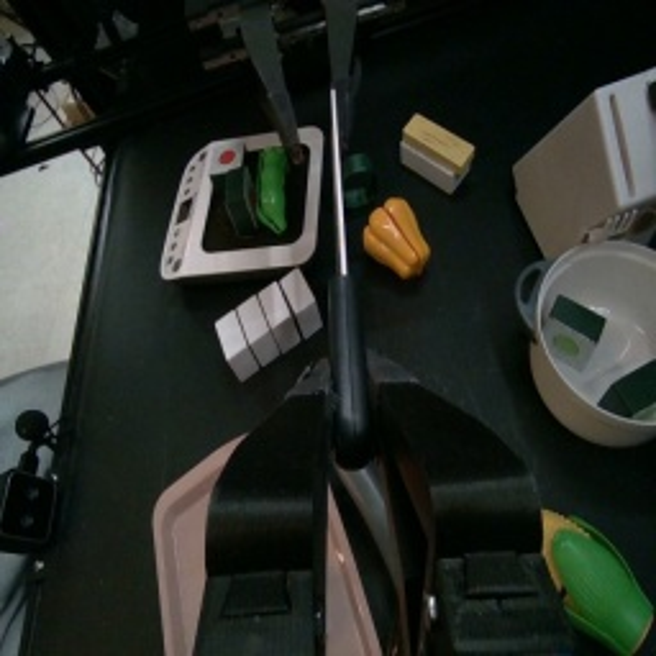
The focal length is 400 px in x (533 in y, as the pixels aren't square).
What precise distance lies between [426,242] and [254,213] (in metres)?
0.18

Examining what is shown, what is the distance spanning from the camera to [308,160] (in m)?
0.47

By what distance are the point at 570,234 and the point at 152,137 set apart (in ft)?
1.80

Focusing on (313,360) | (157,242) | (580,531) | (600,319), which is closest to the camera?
(580,531)

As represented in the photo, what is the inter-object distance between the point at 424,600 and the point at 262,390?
0.30m

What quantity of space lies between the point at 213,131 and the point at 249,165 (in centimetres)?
13.6

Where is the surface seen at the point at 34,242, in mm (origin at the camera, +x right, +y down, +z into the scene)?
(-1190, -289, 1617)

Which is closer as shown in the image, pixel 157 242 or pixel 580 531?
pixel 580 531

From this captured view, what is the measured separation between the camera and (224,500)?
2.95 inches

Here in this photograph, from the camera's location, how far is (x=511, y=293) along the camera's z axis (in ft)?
1.22

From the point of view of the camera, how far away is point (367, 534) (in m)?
0.32

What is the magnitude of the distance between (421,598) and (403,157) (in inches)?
16.08

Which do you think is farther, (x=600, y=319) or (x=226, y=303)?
(x=226, y=303)

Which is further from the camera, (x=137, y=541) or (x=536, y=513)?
(x=137, y=541)

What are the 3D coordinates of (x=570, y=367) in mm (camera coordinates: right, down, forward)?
(197, 19, 326)

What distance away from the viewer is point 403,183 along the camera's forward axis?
0.45m

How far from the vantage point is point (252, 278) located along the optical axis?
0.43 m

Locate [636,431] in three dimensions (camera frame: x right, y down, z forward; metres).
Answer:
(0.206, 0.047, 0.266)

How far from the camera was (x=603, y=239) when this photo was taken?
0.31m

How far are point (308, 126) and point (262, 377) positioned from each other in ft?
0.90

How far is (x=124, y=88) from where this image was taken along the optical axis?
66.1 cm

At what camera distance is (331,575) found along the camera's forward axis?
0.31 metres

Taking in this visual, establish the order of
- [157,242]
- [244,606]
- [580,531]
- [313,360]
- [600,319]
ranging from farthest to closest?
1. [157,242]
2. [313,360]
3. [600,319]
4. [580,531]
5. [244,606]
